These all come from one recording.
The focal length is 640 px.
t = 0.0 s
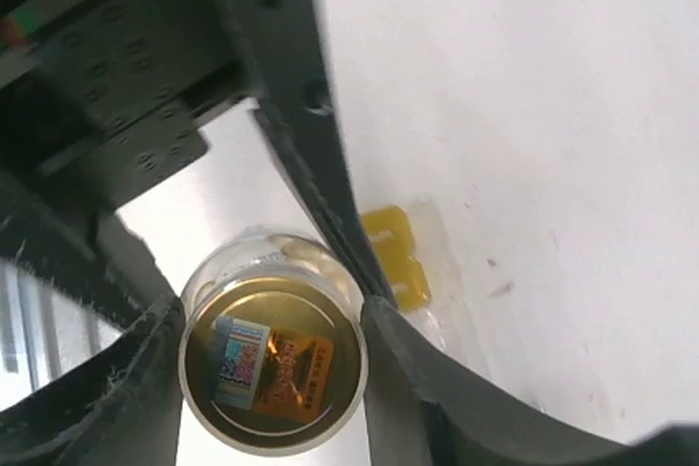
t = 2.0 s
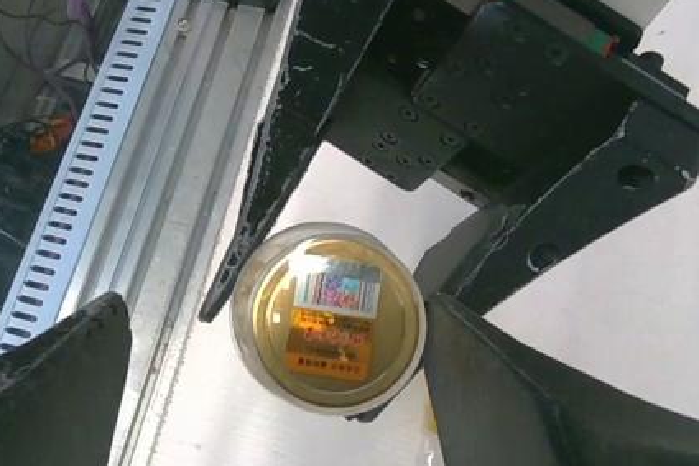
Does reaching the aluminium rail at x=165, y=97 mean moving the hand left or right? Left.
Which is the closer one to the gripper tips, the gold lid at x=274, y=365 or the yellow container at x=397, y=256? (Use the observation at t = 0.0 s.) The gold lid.
